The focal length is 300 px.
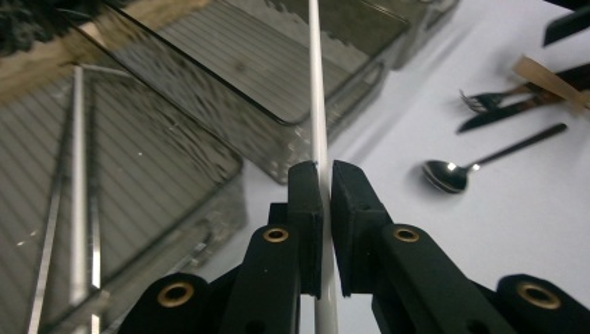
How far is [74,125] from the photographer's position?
0.846 feet

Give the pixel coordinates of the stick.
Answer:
(317, 105)

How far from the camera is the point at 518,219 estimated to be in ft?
0.79

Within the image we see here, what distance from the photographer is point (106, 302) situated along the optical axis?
0.13 metres

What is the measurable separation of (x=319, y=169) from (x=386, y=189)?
0.496 feet

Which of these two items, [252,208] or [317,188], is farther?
[252,208]

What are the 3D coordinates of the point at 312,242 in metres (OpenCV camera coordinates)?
(0.005, 0.020, 0.080)

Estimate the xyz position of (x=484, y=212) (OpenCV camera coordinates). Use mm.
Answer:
(153, 36, 243)

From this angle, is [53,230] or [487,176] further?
[487,176]

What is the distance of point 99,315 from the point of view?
13.2 cm

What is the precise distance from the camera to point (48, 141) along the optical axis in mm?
248

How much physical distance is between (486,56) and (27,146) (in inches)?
18.46

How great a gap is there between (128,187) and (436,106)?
0.29m

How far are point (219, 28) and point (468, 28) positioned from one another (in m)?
0.31

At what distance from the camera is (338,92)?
19.8 centimetres

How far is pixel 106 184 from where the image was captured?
0.23 m

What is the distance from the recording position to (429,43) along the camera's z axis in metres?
0.36

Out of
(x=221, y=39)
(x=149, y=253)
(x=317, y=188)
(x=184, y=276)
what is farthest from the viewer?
(x=221, y=39)
